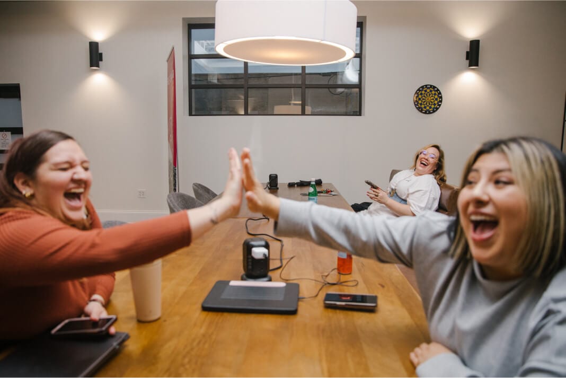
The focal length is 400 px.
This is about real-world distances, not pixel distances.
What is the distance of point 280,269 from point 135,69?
459cm

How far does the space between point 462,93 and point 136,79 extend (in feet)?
13.9

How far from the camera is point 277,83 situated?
5.32 metres

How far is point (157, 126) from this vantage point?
17.4 ft

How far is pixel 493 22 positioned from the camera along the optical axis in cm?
495

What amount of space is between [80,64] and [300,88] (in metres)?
2.96

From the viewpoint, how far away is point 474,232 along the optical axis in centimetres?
90

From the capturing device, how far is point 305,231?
1.09m

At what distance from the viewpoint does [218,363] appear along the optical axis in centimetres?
92

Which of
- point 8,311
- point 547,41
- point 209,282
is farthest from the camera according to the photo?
point 547,41

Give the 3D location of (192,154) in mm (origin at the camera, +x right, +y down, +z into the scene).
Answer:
(-1226, -467, 5359)

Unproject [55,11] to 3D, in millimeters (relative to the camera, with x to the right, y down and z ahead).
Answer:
(-3002, -2342, 5211)

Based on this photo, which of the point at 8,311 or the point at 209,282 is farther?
the point at 209,282

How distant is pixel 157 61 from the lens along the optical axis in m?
5.20

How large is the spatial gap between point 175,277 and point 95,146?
4.60 m

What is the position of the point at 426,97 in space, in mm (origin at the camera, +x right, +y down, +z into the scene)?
(1855, -1182, 5094)

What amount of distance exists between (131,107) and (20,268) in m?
4.84

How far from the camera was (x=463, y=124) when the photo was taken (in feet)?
16.8

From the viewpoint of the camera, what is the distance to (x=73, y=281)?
3.60ft

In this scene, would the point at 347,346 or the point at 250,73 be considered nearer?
the point at 347,346

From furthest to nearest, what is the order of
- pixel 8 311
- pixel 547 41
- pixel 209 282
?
pixel 547 41 > pixel 209 282 > pixel 8 311

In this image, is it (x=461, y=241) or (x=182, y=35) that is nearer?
(x=461, y=241)

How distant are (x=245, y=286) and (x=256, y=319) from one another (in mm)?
202
